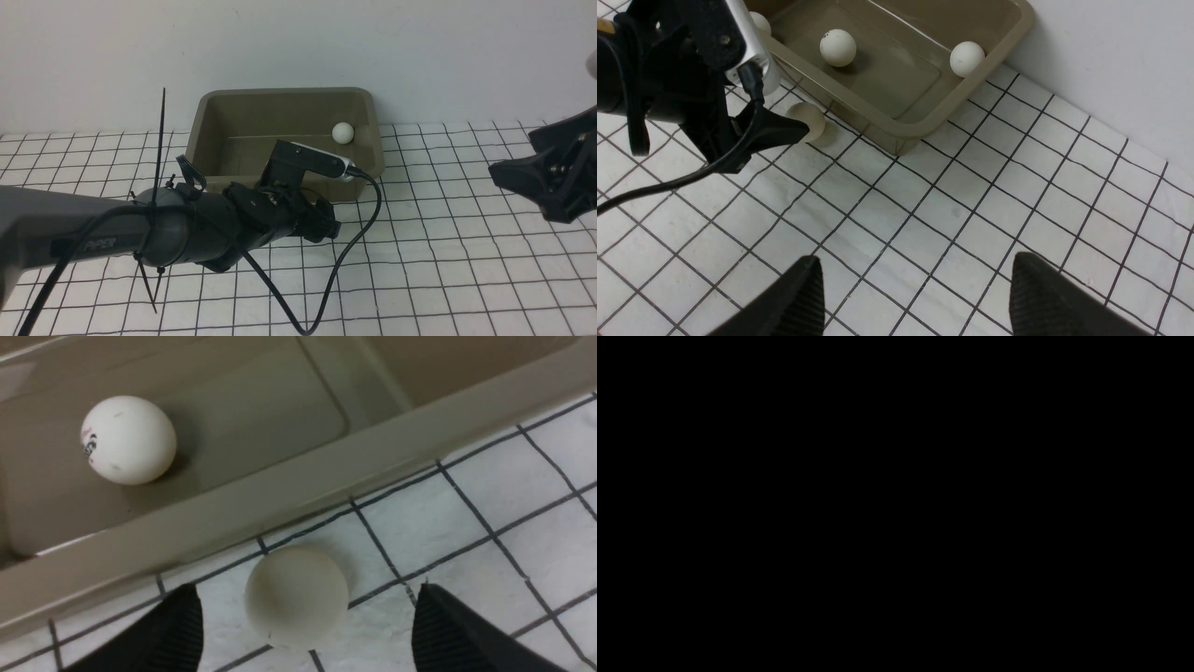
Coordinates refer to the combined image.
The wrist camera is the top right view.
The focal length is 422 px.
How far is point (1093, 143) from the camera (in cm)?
48.0
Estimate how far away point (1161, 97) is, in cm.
42.9
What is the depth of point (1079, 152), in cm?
47.2
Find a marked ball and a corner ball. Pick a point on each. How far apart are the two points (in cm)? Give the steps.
Marked ball: pixel (838, 48), depth ≈ 46.3 cm
Corner ball: pixel (966, 58), depth ≈ 47.5 cm
Difference across the image ≈ 14.2 cm
Depth difference = 47.5 - 46.3 = 1.2 cm
Total distance = √(difference across the image² + depth difference²) = √(14.2² + 1.2²) = 14.3 cm
